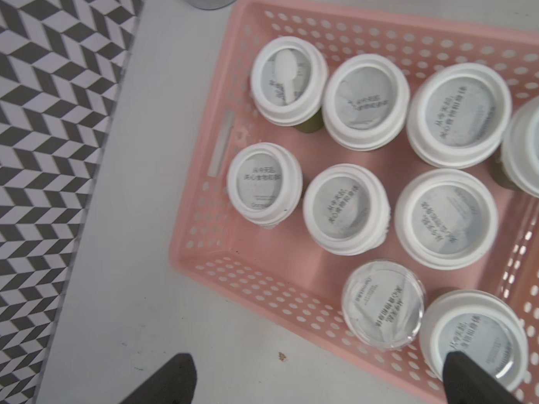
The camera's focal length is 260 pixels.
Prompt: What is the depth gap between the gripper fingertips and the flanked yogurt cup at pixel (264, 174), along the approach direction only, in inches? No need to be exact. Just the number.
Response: 7

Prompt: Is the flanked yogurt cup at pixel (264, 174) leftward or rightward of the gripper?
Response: left

